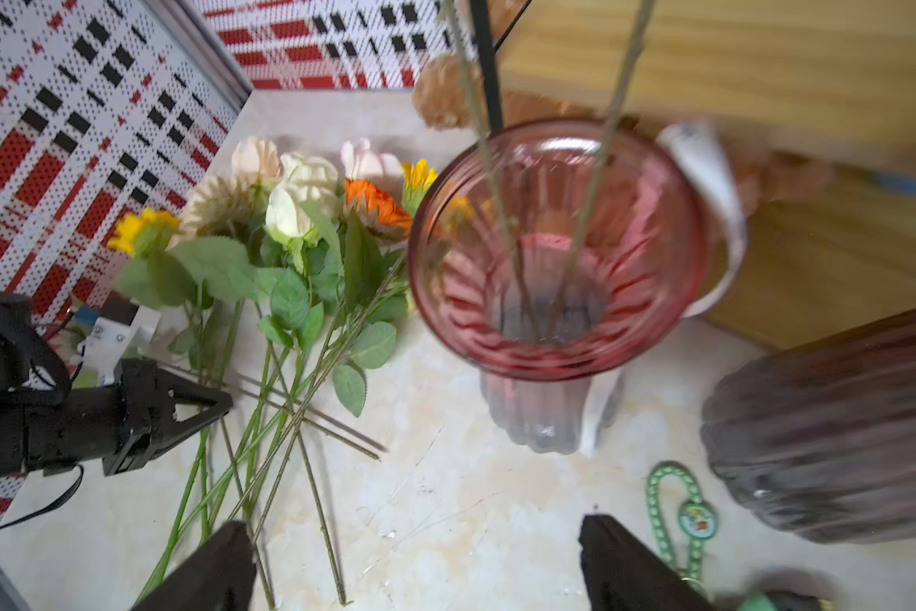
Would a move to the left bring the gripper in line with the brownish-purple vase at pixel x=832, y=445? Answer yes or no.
No
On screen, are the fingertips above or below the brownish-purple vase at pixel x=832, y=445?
Below
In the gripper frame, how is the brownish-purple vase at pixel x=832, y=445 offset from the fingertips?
Right 7.2 inches, then down 1.1 inches, then forward 2.7 inches
